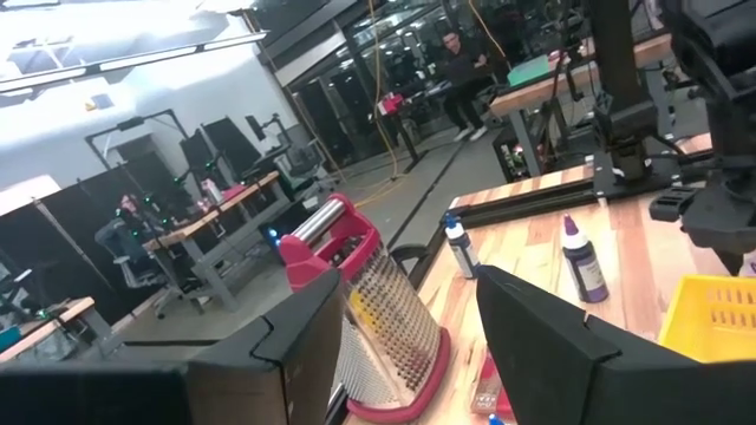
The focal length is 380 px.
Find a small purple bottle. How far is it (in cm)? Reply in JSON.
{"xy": [584, 260], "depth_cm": 46.1}
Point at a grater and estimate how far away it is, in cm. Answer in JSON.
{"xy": [378, 309], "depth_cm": 42.8}
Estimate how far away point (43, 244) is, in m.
3.724
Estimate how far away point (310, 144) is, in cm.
531.9
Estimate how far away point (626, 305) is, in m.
0.455
